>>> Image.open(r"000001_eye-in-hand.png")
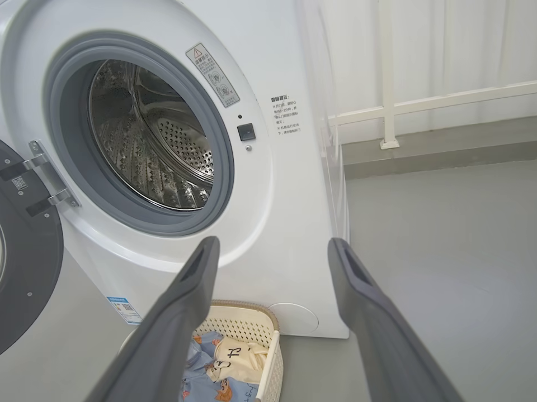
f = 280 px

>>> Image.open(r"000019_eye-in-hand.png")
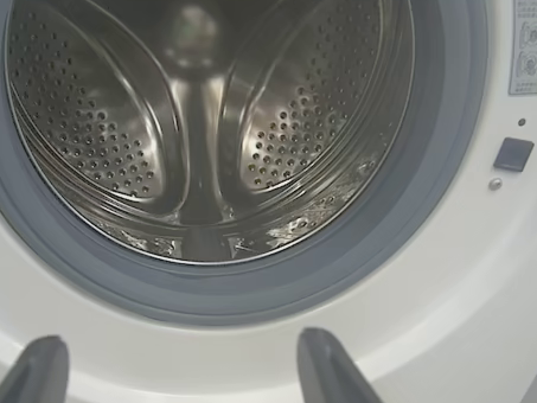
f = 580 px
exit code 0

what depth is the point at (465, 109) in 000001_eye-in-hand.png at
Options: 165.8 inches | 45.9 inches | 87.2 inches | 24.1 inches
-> 45.9 inches
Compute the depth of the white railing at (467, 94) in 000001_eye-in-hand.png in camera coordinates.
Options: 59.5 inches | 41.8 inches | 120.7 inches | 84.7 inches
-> 41.8 inches
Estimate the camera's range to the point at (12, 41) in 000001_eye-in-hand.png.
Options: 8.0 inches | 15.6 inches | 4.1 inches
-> 15.6 inches
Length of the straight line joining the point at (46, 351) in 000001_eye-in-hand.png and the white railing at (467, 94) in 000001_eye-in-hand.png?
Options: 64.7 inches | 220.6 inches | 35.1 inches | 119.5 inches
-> 64.7 inches
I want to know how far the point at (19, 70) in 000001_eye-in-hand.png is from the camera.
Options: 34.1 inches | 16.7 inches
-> 16.7 inches
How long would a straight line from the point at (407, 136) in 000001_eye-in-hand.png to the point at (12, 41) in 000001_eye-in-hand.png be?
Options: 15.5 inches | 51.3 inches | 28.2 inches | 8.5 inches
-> 51.3 inches
